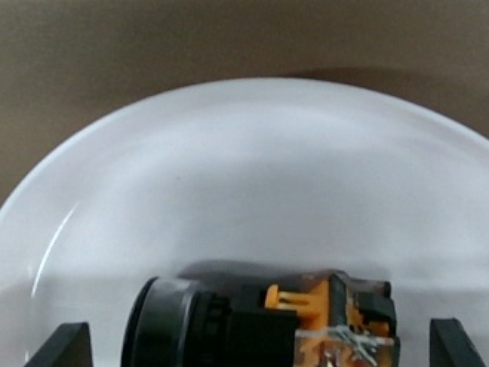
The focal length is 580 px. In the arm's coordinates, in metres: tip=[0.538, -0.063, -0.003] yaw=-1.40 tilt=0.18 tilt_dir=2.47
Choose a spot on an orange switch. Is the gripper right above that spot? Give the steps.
Orange switch: at (267, 364)
Where the gripper would land: (260, 330)
Error right in the picture ≈ 0.006 m
Error up in the picture ≈ 0.006 m, ignoring height (the point only appears below the landing spot because of the viewpoint)
Picture right, in the arm's axes = (cos(yaw), sin(yaw)) = (cos(-1.40), sin(-1.40)) = (0.170, -0.985)
Picture up, in the arm's axes = (-sin(yaw), cos(yaw)) = (0.985, 0.170)
Move = error right × picture right + error up × picture up = 0.006 × (0.170, -0.985) + 0.006 × (0.985, 0.170) = (0.007, -0.005) m
Goal = tip + move = (0.538, -0.063) + (0.007, -0.005) = (0.545, -0.068) m
Distance to move = √(0.007² + (-0.005)²) = 0.009 m
Lined up (within 0.02 m)? 0.009 < 0.02, so yes
